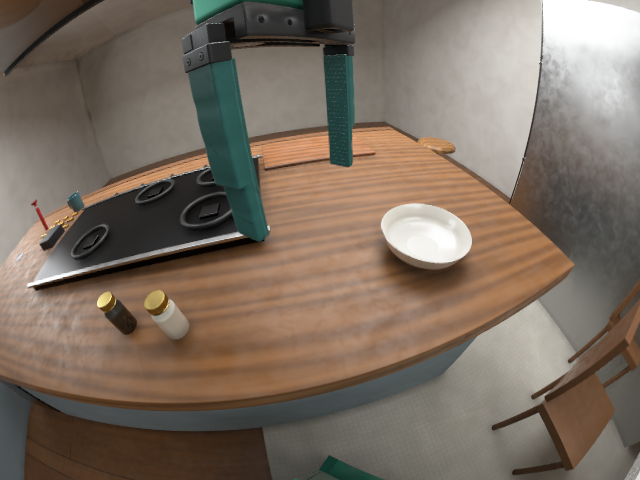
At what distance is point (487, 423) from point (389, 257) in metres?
1.19

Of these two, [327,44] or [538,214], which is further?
[538,214]

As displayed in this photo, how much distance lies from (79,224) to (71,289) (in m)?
0.47

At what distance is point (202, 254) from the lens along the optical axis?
0.60 m

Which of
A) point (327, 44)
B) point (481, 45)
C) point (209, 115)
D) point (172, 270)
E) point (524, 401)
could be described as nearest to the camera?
point (209, 115)

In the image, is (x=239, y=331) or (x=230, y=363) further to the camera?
(x=239, y=331)

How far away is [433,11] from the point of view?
7.987 ft

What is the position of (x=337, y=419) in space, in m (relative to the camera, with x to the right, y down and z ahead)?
(0.086, 0.883, 0.992)

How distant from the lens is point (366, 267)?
536 mm

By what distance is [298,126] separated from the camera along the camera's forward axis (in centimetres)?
504.8

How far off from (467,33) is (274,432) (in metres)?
4.55

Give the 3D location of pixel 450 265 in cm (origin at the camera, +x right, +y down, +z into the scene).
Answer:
(27.7, 5.4, 47.4)

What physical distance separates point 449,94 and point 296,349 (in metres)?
4.13

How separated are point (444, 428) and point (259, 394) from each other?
3.715 feet

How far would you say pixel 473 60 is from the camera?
7.435 feet

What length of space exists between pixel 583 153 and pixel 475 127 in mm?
2324

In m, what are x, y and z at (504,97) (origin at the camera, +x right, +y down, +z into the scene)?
(2.254, -1.741, 2.066)

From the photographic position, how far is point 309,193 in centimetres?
80.8

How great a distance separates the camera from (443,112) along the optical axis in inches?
130.09

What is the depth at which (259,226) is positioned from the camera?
0.16 metres

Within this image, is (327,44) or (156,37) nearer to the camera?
(327,44)

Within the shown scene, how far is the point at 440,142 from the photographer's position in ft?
6.31

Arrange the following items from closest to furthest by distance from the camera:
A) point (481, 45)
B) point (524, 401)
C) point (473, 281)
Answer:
point (473, 281), point (524, 401), point (481, 45)
